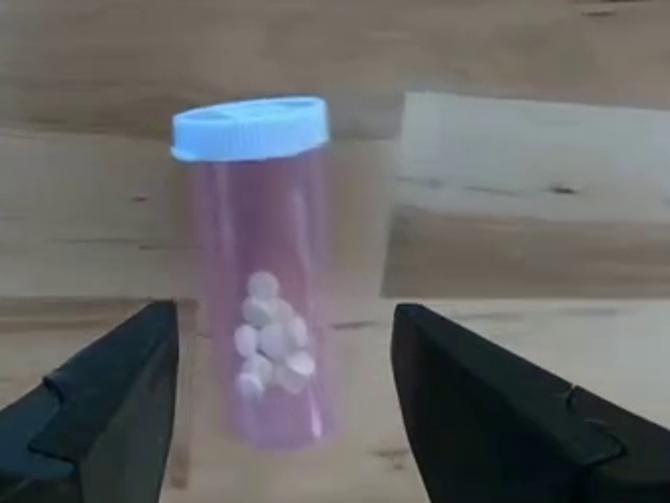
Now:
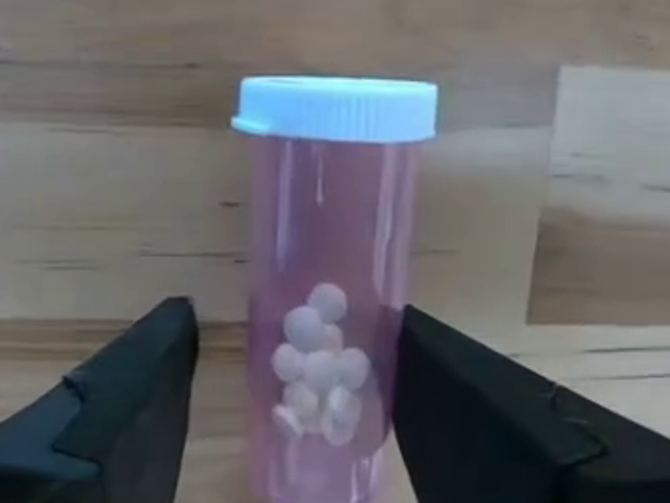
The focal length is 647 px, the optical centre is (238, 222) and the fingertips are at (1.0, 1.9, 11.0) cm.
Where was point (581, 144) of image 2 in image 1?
[421, 153]
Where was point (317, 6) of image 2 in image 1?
[211, 40]
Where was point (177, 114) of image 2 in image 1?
[96, 122]
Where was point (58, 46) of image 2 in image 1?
out of view
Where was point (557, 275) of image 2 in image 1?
[404, 257]
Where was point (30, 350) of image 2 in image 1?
out of view
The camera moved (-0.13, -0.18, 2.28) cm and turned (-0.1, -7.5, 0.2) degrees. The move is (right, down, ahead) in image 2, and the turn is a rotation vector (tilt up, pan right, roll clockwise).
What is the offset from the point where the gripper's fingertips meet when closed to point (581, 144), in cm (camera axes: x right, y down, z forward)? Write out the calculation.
Same point in image 1: (421, 153)
Lens distortion: small
With the camera's turn undone = (421, 153) rotated by (0.1, 7.5, -0.2) degrees = (516, 148)
Shift in x = 516 - 581 = -65 px
Pixels from centre = 516 - 238 = 278 px
Depth = (focal length × move right - pixels from centre × move ahead) / shift = (647 × (-0.13) - 278 × 2.28) / (-65) = (-84.11 - 633.84) / (-65) = -717.95 / (-65) = 11.0 cm
Right of the camera = (x - centre x) × depth / focal length = (581 - 238) × 11.0 / 647 = 5.8 cm
Down from the camera = (y - centre y) × depth / focal length = (144 - 222) × 11.0 / 647 = -1.3 cm
Offset = (right, down, depth) - fingertips = (5.8, -1.3, 11.0) - (1.0, 1.9, 11.0) = (4.8, -3.2, 0.0) cm
Between the fingers? no
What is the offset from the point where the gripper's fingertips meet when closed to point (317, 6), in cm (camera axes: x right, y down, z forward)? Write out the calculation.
Same point in image 1: (211, 40)
Lens distortion: small
With the camera's turn undone = (211, 40) rotated by (0.1, 7.5, -0.2) degrees = (295, 38)
Shift in y = 38 - 6 = 32 px
Pixels from centre = 38 - 222 = -184 px
Depth = (focal length × move down - pixels from centre × move ahead) / shift = (647 × (-0.18) - (-184) × 2.28) / 32 = (-116.46 - (-419.52)) / 32 = 303.06 / 32 = 9.5 cm
Right of the camera = (x - centre x) × depth / focal length = (317 - 238) × 9.5 / 647 = 1.2 cm
Down from the camera = (y - centre y) × depth / focal length = (6 - 222) × 9.5 / 647 = -3.2 cm
Offset = (right, down, depth) - fingertips = (1.2, -3.2, 9.5) - (1.0, 1.9, 11.0) = (0.2, -5.1, -1.5) cm
Between the fingers? no
